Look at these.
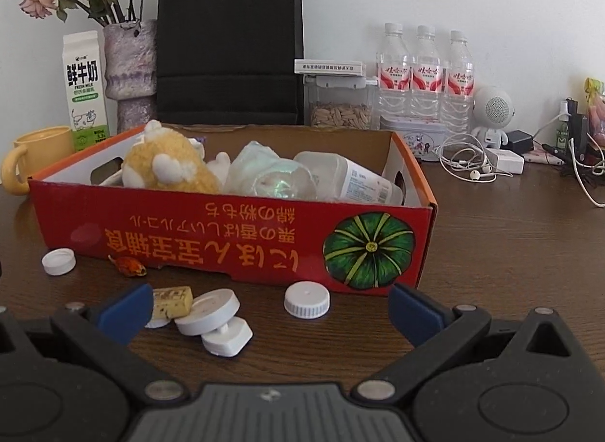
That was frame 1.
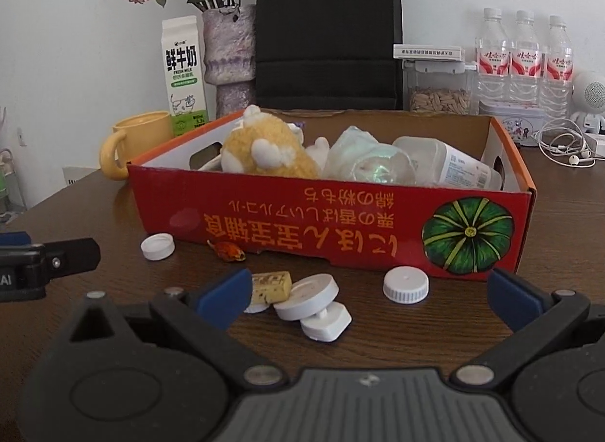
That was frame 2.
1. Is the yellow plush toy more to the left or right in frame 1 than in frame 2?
Left
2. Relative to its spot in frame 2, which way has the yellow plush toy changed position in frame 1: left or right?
Left
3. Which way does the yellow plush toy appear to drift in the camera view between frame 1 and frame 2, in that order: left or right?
Right
